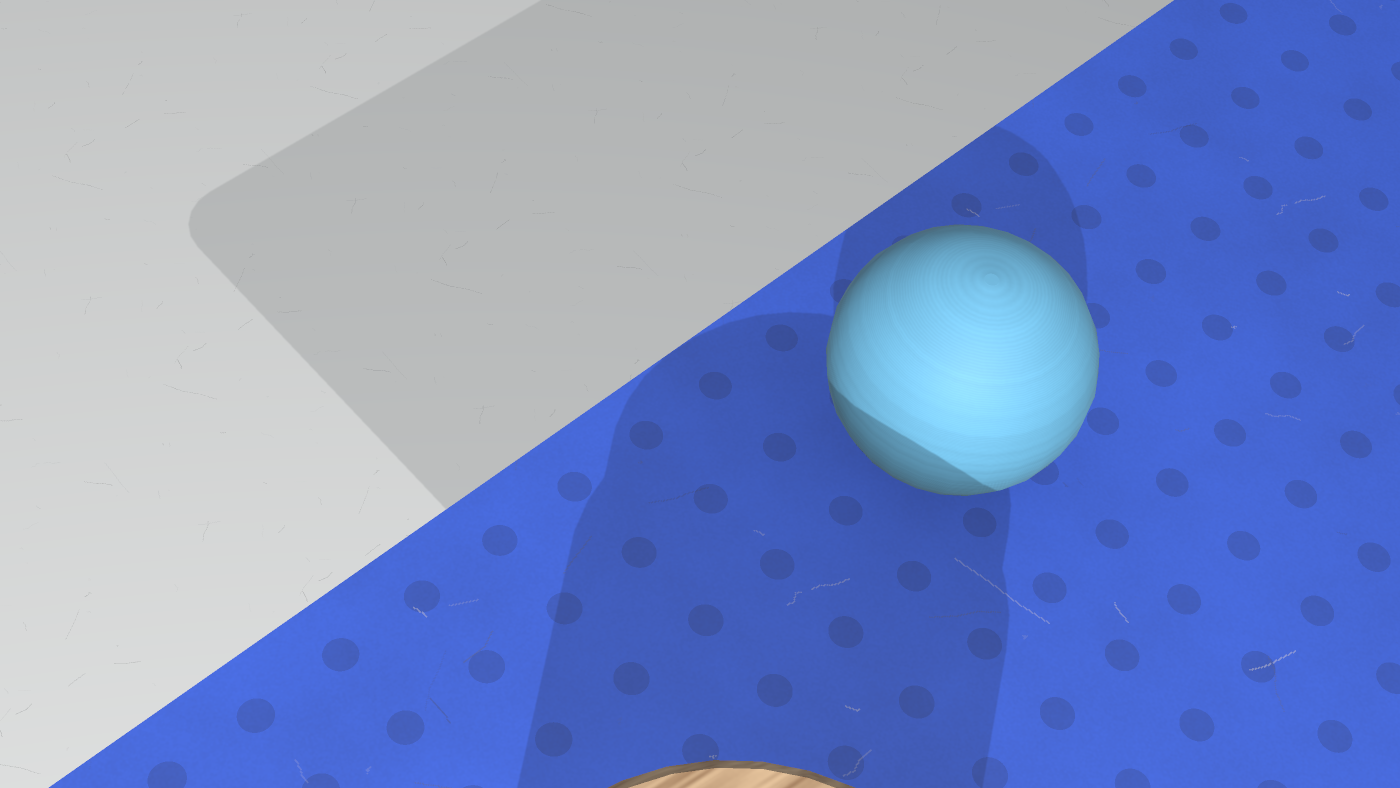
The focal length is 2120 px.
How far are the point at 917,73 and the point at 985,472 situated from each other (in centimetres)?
106.1

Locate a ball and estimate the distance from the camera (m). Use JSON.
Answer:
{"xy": [962, 360], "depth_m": 0.415}

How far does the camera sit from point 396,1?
4.732 feet

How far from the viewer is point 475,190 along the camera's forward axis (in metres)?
1.36

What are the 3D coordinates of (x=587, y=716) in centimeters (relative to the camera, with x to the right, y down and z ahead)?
(-2.2, 6.4, 42.1)

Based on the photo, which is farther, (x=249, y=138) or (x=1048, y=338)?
(x=249, y=138)

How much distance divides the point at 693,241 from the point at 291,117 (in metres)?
0.28

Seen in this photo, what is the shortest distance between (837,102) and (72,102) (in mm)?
503

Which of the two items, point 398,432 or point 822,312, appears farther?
point 398,432

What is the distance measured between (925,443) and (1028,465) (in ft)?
0.08

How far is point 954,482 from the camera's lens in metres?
0.43

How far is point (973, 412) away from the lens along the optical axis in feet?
1.37

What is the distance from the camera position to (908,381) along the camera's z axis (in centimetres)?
41.9

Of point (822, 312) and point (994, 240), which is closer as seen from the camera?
point (994, 240)

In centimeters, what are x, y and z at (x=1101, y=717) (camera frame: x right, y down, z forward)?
(8.2, 6.6, 43.3)

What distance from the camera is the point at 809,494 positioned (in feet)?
1.49

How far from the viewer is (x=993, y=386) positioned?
0.42m

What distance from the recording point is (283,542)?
120.5 cm
